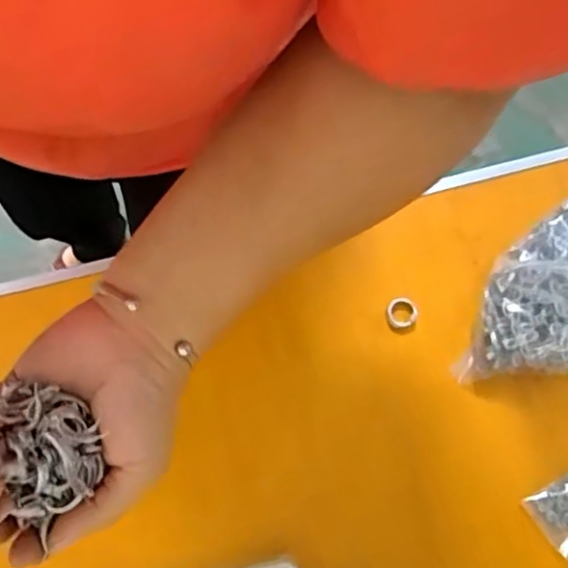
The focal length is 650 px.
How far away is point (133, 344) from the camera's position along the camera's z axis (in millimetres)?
275

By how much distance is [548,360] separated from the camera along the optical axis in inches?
18.43

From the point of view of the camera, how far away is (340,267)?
497 mm

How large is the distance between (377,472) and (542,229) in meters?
0.211

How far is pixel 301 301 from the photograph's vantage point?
48.6 centimetres

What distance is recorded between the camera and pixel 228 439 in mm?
449

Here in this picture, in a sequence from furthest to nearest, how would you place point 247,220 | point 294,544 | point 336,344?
point 336,344 > point 294,544 > point 247,220

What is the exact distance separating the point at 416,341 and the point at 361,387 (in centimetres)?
5.3

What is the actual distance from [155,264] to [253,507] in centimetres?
23.4

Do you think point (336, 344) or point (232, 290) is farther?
point (336, 344)

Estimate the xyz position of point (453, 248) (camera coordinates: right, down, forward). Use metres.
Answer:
(0.126, -0.024, 0.520)

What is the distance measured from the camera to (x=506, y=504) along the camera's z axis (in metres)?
0.455

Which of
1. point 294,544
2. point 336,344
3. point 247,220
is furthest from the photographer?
point 336,344

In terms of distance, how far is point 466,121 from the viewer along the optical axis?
0.294m

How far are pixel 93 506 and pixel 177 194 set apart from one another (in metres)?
0.143

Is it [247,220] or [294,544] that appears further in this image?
[294,544]

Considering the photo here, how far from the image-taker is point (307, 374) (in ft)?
1.554

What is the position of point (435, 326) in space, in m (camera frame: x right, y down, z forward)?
(0.109, 0.034, 0.494)

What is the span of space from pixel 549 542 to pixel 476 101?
12.24 inches

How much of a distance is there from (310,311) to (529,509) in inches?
8.07

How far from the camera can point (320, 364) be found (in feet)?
1.569

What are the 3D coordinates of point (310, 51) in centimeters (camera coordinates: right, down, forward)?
(0.9, -9.1, 27.9)

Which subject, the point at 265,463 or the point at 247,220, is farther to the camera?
the point at 265,463
